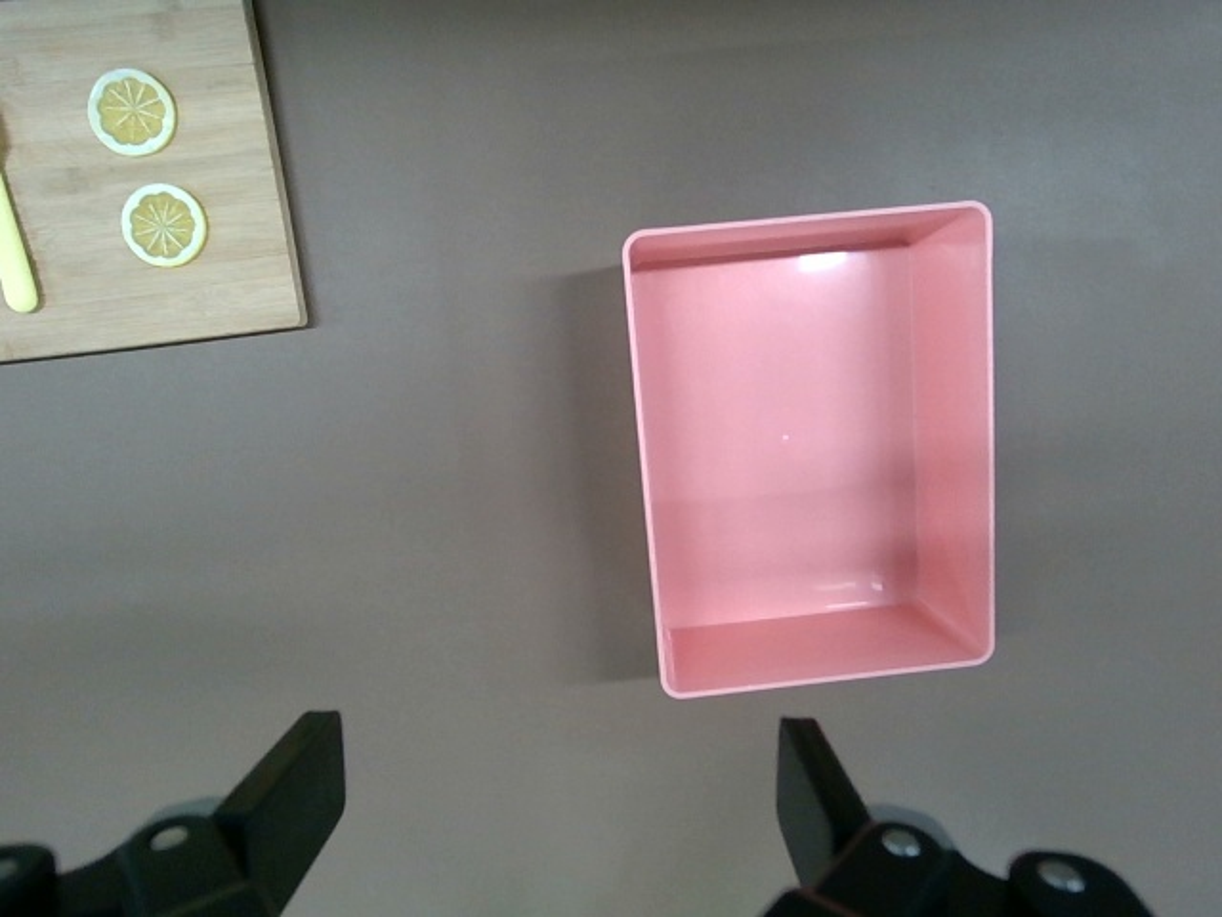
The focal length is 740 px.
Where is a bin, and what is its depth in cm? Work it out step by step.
Pixel: (955, 419)
Endpoints: (642, 466), (992, 436)
Apparent span = sqrt((992 - 642)^2 + (466 - 436)^2) = 351 px
True span: about 25.4 cm
Distance from the camera = focal length * true span / apparent span = 740 * 25.4 / 351 = 53.5 cm
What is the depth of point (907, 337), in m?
0.58
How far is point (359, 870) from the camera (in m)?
0.65
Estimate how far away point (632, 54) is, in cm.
54.1
